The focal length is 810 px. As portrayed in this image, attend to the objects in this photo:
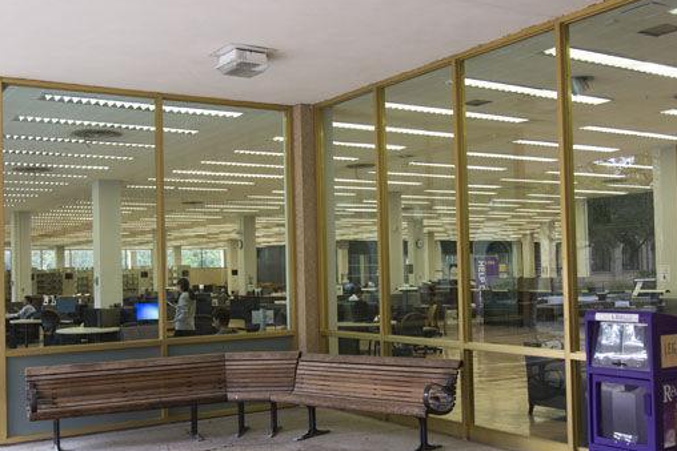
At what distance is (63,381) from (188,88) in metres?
2.92

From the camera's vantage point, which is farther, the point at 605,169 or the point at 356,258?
the point at 356,258

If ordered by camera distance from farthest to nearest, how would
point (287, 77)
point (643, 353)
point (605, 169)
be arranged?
1. point (287, 77)
2. point (605, 169)
3. point (643, 353)

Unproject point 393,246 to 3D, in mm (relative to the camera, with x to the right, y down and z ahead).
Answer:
(525, 203, 7705)

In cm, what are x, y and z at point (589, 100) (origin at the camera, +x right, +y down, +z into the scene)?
(184, -92, 599)

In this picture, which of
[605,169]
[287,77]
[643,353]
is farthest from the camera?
[287,77]

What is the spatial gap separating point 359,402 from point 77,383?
7.64 ft

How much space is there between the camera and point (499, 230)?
21.9 ft

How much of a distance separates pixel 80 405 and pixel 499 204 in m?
3.80

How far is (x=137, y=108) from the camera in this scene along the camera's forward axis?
26.2ft

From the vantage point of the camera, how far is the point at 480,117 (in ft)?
22.4

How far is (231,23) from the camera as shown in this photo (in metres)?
5.73

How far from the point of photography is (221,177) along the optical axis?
10.9 m

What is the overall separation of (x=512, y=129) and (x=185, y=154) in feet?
12.5

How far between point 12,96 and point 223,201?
4843 mm

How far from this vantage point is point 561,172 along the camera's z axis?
5.89m

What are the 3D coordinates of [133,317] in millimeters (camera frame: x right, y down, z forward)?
(-1948, 876, 7709)

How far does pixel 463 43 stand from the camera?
6390 millimetres

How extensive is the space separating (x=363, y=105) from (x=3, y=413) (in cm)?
432

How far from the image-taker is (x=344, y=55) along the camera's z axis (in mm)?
6634

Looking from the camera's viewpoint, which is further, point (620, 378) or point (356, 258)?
point (356, 258)

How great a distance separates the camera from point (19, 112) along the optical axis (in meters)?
7.35
